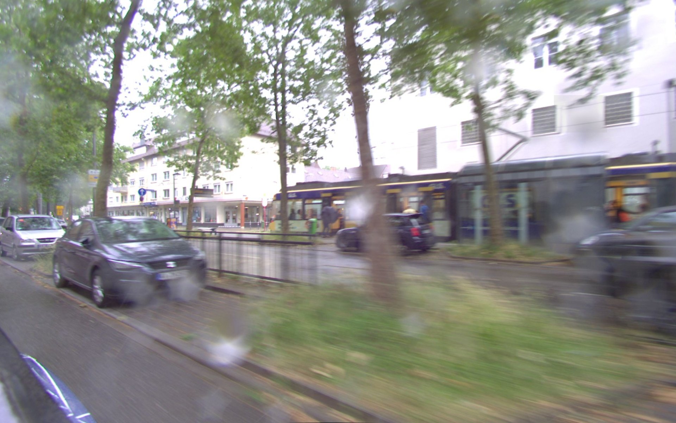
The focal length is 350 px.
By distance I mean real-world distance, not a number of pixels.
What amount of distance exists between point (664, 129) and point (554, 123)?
14.8ft

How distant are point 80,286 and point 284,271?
9.62 metres

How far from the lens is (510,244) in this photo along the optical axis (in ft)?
34.4

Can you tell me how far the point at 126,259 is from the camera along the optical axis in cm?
546

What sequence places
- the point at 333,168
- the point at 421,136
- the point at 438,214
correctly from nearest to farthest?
1. the point at 438,214
2. the point at 421,136
3. the point at 333,168

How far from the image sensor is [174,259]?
586 centimetres

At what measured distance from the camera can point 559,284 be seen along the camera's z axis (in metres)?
10.3

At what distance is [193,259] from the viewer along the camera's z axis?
613 cm

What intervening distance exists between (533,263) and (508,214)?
1.94 meters

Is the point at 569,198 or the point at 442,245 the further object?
the point at 442,245

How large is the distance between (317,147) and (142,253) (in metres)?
13.2

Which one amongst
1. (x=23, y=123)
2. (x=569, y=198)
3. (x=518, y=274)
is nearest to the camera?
(x=518, y=274)

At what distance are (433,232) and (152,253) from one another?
9239 millimetres

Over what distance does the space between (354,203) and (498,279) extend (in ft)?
29.0

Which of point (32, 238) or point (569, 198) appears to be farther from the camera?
point (32, 238)

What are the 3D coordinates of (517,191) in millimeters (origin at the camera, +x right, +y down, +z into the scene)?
(6963, -701, 13217)

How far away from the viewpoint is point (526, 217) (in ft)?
42.9

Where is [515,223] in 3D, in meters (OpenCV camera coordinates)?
(6.86, 0.48, 13.19)

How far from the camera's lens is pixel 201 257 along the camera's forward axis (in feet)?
21.0

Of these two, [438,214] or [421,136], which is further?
[421,136]

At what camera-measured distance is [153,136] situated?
70.0 ft

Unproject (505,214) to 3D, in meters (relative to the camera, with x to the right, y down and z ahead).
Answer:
(5.23, 0.11, 10.66)

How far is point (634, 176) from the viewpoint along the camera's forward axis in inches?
444
